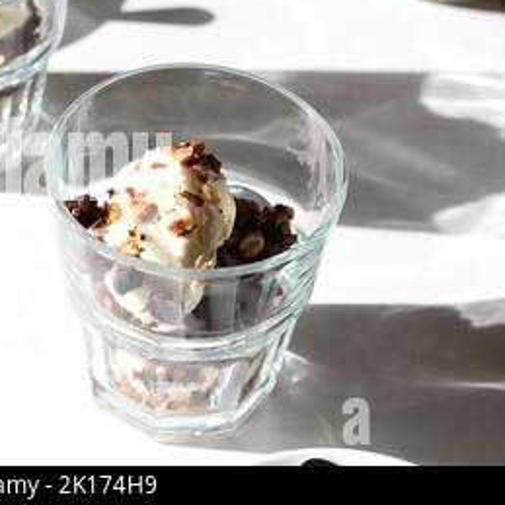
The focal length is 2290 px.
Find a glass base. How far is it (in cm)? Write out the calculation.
Location: (184, 420)
Opposite edges: (98, 404), (246, 418)
Apparent size = √((246 - 98)² + (418 - 404)²) = 149 px
Real size ≈ 4.7 cm
Depth = focal length · real size / apparent size = 2290 · 4.7 / 149 = 72.2 cm
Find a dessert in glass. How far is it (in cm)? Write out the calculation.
Location: (190, 236)
Opposite edges: (178, 439), (201, 65)
Apparent size = √((201 - 178)² + (439 - 65)²) = 375 px
Real size ≈ 11.6 cm
Depth = focal length · real size / apparent size = 2290 · 11.6 / 375 = 70.8 cm
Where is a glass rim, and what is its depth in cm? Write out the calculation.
Location: (197, 273)
Opposite edges: (45, 164), (346, 195)
Apparent size = √((346 - 45)² + (195 - 164)²) = 303 px
Real size ≈ 9.0 cm
Depth = focal length · real size / apparent size = 2290 · 9.0 / 303 = 68.0 cm
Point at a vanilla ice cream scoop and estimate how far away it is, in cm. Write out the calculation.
Location: (166, 229)
Opposite edges: (145, 326), (184, 143)
Apparent size = √((184 - 145)² + (326 - 143)²) = 187 px
Real size ≈ 5.7 cm
Depth = focal length · real size / apparent size = 2290 · 5.7 / 187 = 69.8 cm
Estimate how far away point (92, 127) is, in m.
0.742
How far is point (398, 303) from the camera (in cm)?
75.4
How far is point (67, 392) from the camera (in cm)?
73.4
